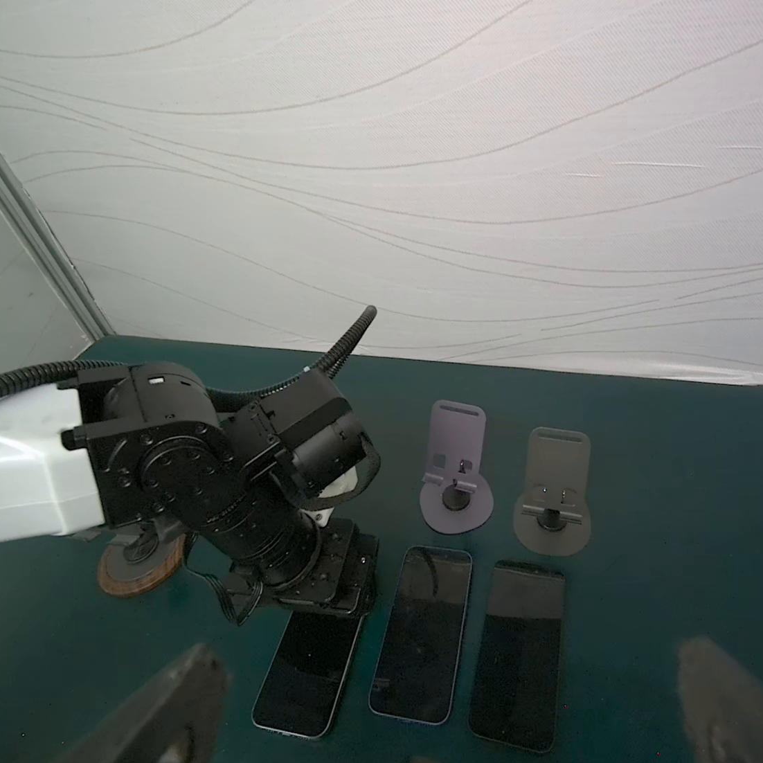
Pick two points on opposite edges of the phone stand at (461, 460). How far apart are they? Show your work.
True size ≈ 13.9 cm
Edge pixels: (452, 534), (469, 405)
Size in the image = √((469 - 452)² + (534 - 405)²) = 130 px
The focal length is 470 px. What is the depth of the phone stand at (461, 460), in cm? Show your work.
Depth = focal length × true size / size in the image = 470 × 13.9 / 130 = 50.3 cm
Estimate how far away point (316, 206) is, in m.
0.631
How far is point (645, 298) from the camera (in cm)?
61.3
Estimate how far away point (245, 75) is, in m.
0.546
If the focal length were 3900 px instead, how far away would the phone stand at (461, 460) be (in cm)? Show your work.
Depth = focal length × true size / size in the image = 3900 × 13.9 / 130 = 417.0 cm
